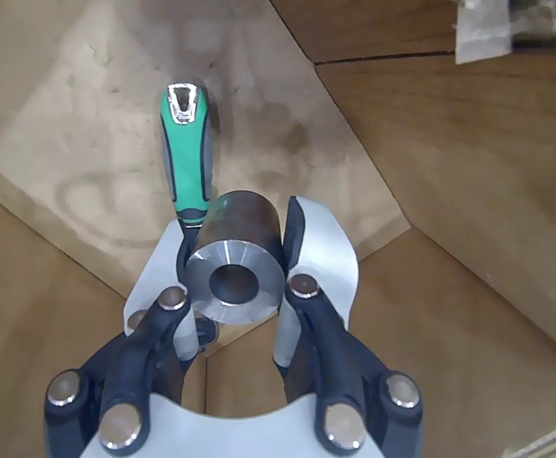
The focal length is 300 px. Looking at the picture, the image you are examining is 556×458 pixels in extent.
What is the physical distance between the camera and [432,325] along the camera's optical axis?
19.5 centimetres

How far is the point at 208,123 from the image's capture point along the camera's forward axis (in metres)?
0.170

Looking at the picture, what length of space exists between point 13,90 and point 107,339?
17.6cm

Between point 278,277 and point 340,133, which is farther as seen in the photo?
point 340,133

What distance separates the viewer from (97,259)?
22.3 centimetres

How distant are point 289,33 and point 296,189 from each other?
10.3 centimetres

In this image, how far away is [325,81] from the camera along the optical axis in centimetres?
18.2

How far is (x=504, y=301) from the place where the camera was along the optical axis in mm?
175

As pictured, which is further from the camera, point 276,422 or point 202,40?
point 202,40

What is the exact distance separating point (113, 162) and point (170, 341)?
6.13 inches

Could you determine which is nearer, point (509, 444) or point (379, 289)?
point (509, 444)

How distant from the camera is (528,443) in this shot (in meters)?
0.136

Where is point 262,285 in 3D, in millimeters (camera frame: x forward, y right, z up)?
(106, -7, -21)

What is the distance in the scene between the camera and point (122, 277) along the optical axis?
236 millimetres

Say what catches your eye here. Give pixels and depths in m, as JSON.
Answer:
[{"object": "hollow metal cylinder", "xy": [237, 258], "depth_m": 0.100}, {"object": "box floor", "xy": [45, 66], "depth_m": 0.154}]

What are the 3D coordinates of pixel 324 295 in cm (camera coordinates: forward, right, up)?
(9.0, 1.2, -2.0)

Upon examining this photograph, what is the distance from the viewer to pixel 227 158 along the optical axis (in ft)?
0.665

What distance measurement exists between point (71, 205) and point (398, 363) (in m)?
0.240
